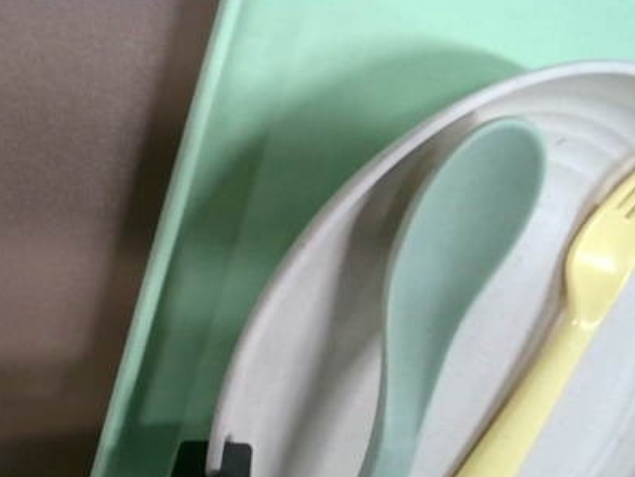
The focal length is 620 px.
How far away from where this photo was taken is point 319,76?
153 mm

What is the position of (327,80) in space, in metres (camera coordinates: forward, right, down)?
(0.155, 0.002, -0.038)

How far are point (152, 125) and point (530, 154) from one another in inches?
3.63

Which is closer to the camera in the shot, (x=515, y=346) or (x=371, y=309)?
(x=371, y=309)

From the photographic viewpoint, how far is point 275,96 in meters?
0.149

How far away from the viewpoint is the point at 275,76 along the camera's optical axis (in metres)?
0.147

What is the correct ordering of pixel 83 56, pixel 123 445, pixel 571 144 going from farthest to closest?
1. pixel 571 144
2. pixel 123 445
3. pixel 83 56

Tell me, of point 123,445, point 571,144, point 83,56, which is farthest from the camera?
point 571,144

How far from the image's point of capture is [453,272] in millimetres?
161

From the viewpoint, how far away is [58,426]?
0.148 meters

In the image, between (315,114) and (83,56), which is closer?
(83,56)

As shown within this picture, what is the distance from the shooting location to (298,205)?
6.36 inches

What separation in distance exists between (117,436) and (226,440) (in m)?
0.027

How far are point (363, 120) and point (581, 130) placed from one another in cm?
6.1

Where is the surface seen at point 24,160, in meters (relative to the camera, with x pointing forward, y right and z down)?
(0.129, -0.063, -0.017)

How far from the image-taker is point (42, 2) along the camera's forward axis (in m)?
0.123

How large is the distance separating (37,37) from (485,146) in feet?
0.339

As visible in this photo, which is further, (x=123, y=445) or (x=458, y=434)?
(x=458, y=434)

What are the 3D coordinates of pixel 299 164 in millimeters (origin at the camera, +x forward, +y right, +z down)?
(159, -5, -19)

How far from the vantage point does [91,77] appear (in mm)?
132

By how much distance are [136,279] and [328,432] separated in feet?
0.227

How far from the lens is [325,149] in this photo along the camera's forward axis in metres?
0.161
